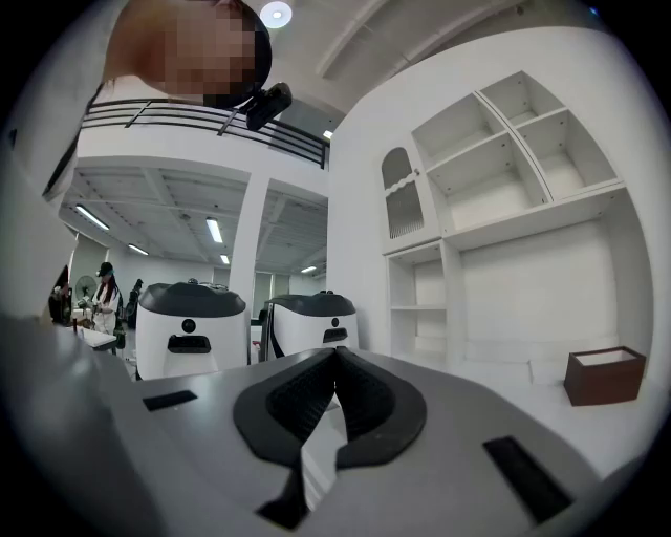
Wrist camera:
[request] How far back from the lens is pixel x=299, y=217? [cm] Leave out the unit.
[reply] 279
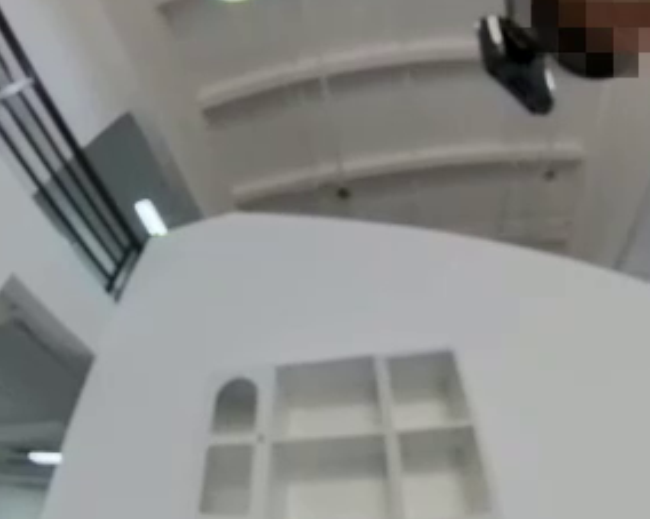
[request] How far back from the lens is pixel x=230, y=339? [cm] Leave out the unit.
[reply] 170
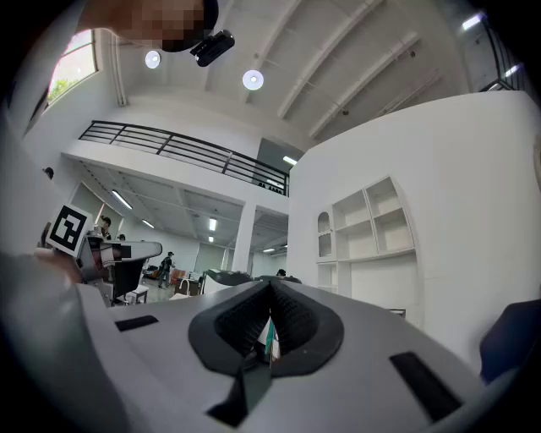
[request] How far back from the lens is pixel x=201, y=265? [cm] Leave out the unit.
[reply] 596
